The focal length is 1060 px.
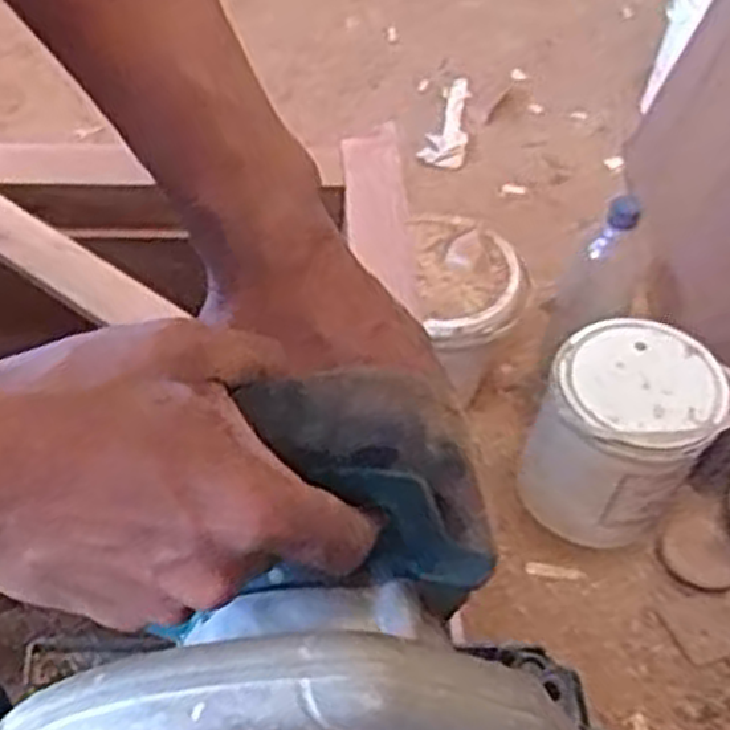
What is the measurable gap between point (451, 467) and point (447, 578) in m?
0.065

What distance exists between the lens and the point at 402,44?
2142 millimetres

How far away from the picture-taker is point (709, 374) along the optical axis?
4.056 feet

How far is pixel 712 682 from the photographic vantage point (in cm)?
122.4

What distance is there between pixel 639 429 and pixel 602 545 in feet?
0.672

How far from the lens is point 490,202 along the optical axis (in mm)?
1798

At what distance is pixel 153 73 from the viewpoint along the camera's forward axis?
0.350 meters

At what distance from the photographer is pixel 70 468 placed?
0.271m

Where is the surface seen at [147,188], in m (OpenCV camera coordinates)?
(-0.144, -0.115, 0.702)

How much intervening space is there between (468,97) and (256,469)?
5.865 feet

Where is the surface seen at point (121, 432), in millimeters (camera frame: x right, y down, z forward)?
(-64, 18, 273)

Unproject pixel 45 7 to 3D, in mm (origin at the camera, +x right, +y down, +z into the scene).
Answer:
(-105, -116, 351)

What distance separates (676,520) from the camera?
1.372 metres

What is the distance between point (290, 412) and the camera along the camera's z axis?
30.5 cm

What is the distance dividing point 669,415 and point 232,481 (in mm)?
1002

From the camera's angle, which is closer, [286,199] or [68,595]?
[68,595]

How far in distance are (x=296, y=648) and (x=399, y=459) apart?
0.061 metres

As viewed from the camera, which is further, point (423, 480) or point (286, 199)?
point (286, 199)

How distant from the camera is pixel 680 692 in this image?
47.96 inches
